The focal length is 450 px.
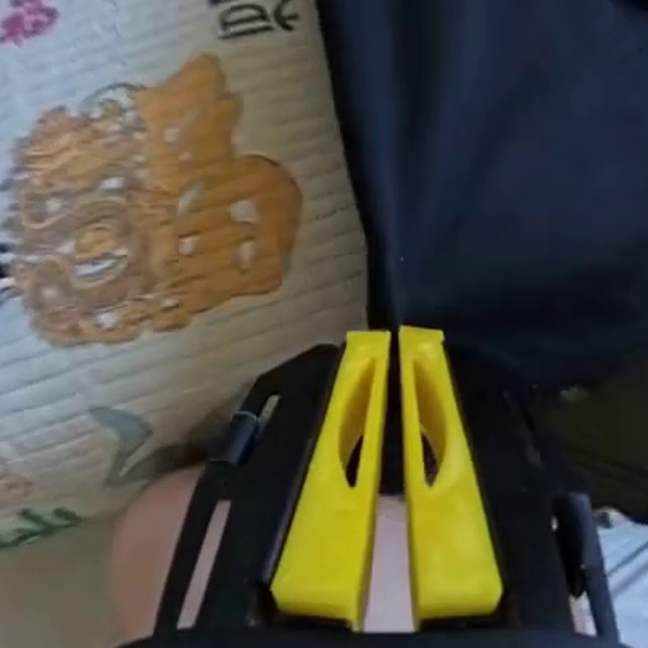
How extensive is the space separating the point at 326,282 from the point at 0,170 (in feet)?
0.873

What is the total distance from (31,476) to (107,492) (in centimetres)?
6.8

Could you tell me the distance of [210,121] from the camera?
30.8cm

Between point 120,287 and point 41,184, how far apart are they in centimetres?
10.6

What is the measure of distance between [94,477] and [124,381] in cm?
9.7

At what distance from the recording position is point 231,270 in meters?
0.300

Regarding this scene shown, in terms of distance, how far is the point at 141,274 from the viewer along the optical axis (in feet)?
0.959

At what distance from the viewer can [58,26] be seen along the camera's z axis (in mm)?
292

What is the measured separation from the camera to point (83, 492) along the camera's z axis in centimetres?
33.0

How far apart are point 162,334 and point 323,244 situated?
0.409ft

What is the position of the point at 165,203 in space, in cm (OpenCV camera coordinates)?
(-11.2, -8.2, 30.1)

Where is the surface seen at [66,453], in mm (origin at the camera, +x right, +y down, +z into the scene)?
(-187, 91, 294)

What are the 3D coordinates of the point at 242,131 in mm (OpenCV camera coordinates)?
(-61, -138, 310)

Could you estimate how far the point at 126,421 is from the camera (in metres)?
0.296

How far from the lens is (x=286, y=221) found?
310 millimetres

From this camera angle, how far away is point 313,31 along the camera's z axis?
317 mm

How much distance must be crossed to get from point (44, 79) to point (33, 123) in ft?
0.123

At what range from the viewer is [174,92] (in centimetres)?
30.6
